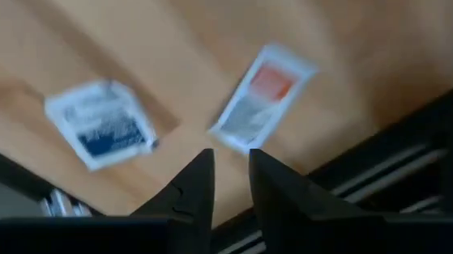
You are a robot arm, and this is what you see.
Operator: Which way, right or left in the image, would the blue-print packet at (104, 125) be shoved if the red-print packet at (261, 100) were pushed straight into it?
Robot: Left
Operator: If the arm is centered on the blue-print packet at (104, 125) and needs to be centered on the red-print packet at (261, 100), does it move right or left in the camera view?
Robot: Right
